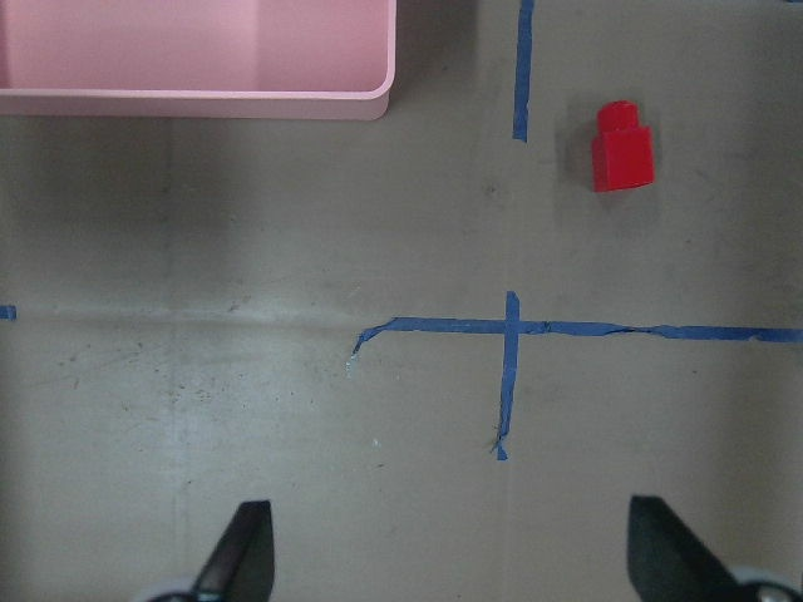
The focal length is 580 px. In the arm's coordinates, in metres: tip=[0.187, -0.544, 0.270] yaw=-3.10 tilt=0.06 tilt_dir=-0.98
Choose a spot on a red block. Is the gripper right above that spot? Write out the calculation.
Red block: at (624, 148)
Spot straight below the gripper: (433, 363)
Error right in the picture ≈ 0.127 m
Error up in the picture ≈ 0.149 m
Picture right, in the arm's axes = (cos(yaw), sin(yaw)) = (cos(-3.10), sin(-3.10)) = (-0.999, -0.042)
Picture up, in the arm's axes = (-sin(yaw), cos(yaw)) = (0.042, -0.999)
Move = error right × picture right + error up × picture up = 0.127 × (-0.999, -0.042) + 0.149 × (0.042, -0.999) = (-0.121, -0.154) m
Goal = tip + move = (0.187, -0.544) + (-0.121, -0.154) = (0.066, -0.698) m
Distance to move = √((-0.121)² + (-0.154)²) = 0.196 m
Lined up (within 0.02 m)? 0.196 ≥ 0.02, so no
